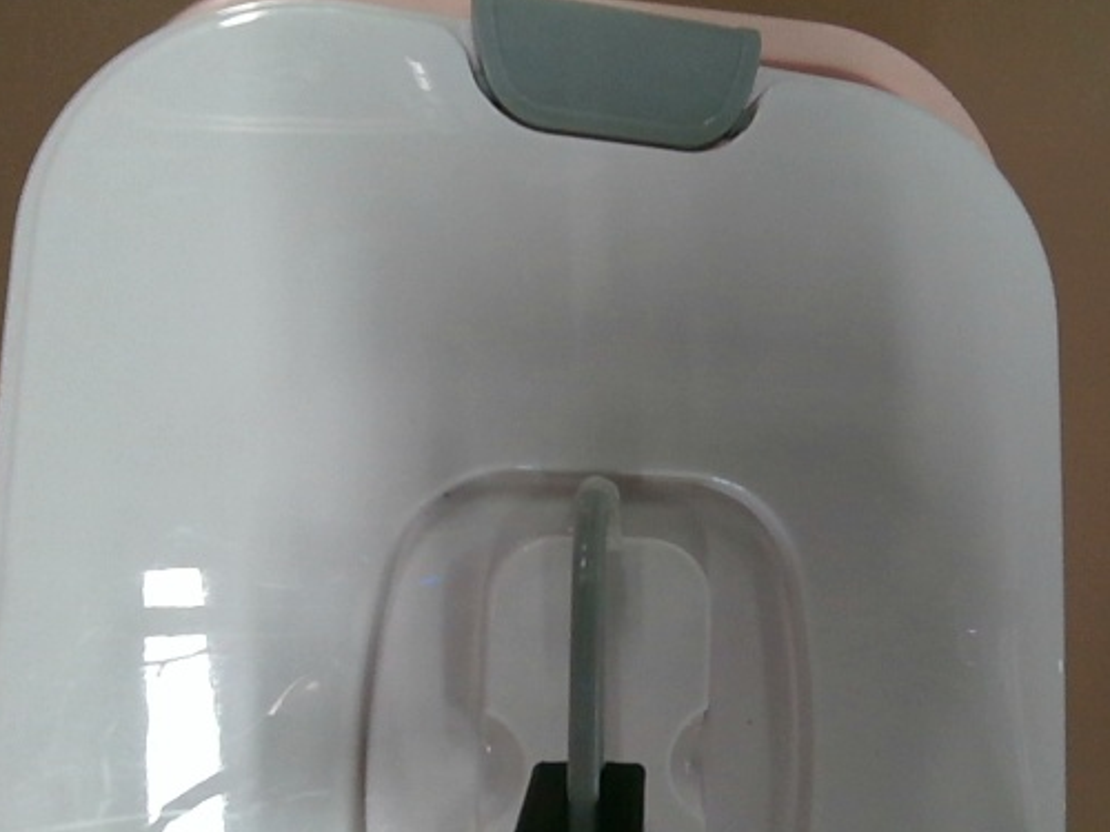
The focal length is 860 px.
**Figure out the length of the grey end clip. [cm] A rough figure will do.**
6 centimetres.

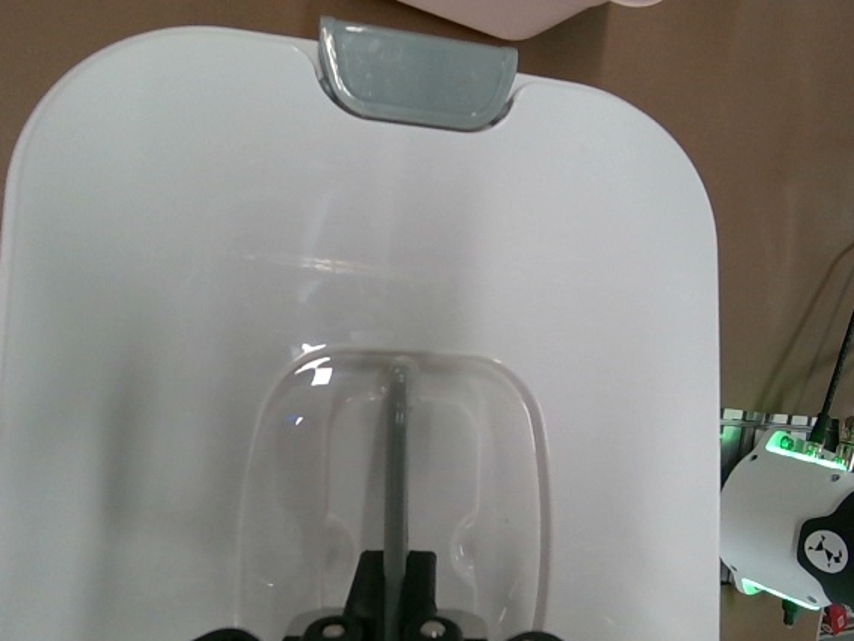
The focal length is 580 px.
**Figure out the length of the grey clip. [cm] A rough figure will do.**
6 centimetres.

